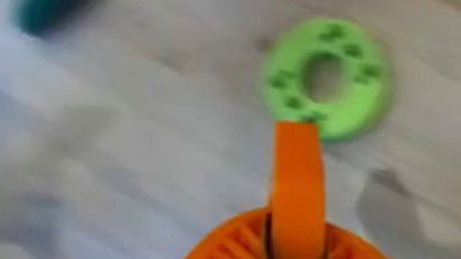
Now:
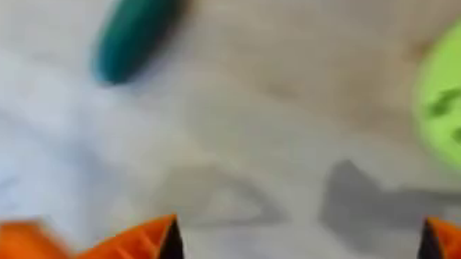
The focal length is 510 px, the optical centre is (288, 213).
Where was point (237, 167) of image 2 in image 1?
[119, 113]
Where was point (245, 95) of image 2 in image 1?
[138, 59]
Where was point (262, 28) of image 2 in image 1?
[162, 13]
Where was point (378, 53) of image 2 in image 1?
[241, 45]
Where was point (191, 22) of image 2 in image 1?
out of view
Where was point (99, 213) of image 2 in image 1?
out of view
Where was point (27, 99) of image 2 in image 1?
out of view
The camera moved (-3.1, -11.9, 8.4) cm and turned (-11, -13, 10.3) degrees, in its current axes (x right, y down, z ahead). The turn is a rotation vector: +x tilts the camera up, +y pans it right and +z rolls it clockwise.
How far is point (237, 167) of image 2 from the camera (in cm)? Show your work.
Same point in image 1: (119, 113)
Lens distortion: small
Corrected for the turn = (119, 113) rotated by (11, 13, -10.3) degrees = (211, 37)
Disparity in y = 37 - 167 = -130 px
Pixels from centre = 37 - 213 = -176 px
Depth = (focal length × move down - pixels from centre × move ahead) / disparity = (510 × (-11.9) - (-176) × 8.4) / (-130) = (-6069 - (-1478.4)) / (-130) = -4590.6 / (-130) = 35.3 cm
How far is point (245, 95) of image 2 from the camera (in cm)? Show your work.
Same point in image 1: (138, 59)
Lens distortion: small
Corrected for the turn = (138, 59) rotated by (11, 13, -10.3) degrees = (217, -24)
Disparity in y = -24 - 95 = -119 px
Pixels from centre = -24 - 213 = -237 px
Depth = (focal length × move down - pixels from centre × move ahead) / disparity = (510 × (-11.9) - (-237) × 8.4) / (-119) = (-6069 - (-1990.8)) / (-119) = -4078.2 / (-119) = 34.3 cm
